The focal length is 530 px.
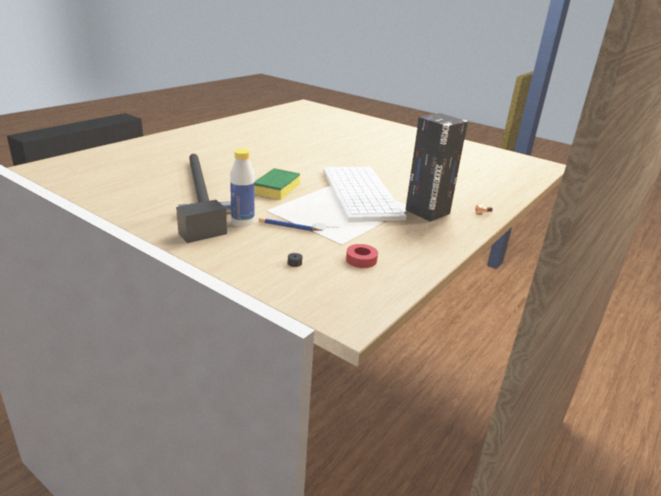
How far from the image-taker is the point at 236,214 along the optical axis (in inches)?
42.37

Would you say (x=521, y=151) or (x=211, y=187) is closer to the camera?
(x=211, y=187)

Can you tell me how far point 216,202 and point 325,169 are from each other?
16.03 inches

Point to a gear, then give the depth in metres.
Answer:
(294,259), 0.953 metres

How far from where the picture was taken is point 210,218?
40.06 inches

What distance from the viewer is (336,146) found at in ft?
5.240

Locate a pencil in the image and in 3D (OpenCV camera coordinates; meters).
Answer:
[288, 225], at (-0.086, -0.047, 1.089)

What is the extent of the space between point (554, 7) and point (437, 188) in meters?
1.611

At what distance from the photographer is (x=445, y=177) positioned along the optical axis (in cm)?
113.4

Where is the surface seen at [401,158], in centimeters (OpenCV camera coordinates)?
(20.8, -26.1, 154.2)

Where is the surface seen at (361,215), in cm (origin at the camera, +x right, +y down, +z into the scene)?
(6.7, -7.0, 113.8)

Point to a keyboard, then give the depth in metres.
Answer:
(363, 195), 1.227 metres

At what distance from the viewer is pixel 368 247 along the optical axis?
1006mm

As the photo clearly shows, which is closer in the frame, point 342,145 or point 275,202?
point 275,202

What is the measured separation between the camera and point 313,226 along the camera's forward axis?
1102 mm

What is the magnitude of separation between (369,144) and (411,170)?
504 mm

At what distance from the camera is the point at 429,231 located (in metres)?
1.130

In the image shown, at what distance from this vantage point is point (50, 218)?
2.898ft

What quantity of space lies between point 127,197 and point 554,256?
94.7 centimetres
